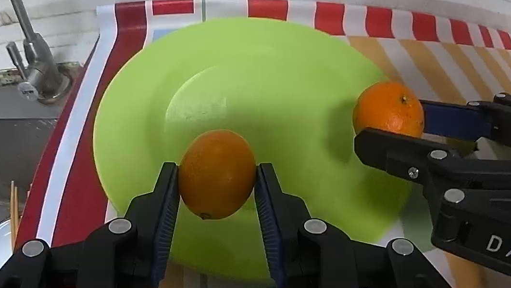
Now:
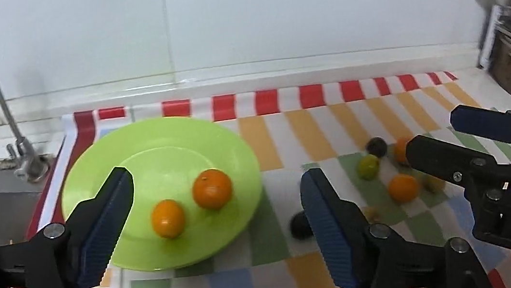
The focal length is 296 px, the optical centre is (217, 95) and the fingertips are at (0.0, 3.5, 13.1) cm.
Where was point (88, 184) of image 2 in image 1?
[126, 112]
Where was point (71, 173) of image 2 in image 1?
[106, 95]
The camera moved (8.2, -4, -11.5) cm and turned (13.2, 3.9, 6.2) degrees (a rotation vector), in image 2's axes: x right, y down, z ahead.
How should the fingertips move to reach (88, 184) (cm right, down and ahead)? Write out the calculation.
Same point in image 1: (126, 112)
Lens distortion: too large to triangulate
Depth by eye: about 30.1 cm
Right of the camera: about -14.5 cm
Down from the camera: about 10.0 cm
Offset = (right, down, depth) - fingertips = (-14.5, 10.0, 30.1) - (0.0, 3.5, 13.1) = (-14.5, 6.5, 17.0) cm
Between the fingers? no
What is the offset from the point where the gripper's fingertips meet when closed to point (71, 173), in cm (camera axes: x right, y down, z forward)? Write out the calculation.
Same point in image 1: (106, 95)
Lens distortion: too large to triangulate
Depth by eye: about 30.6 cm
Right of the camera: about -16.9 cm
Down from the camera: about 9.0 cm
Offset = (right, down, depth) - fingertips = (-16.9, 9.0, 30.6) - (0.0, 3.5, 13.1) = (-16.9, 5.5, 17.5) cm
Between the fingers? no
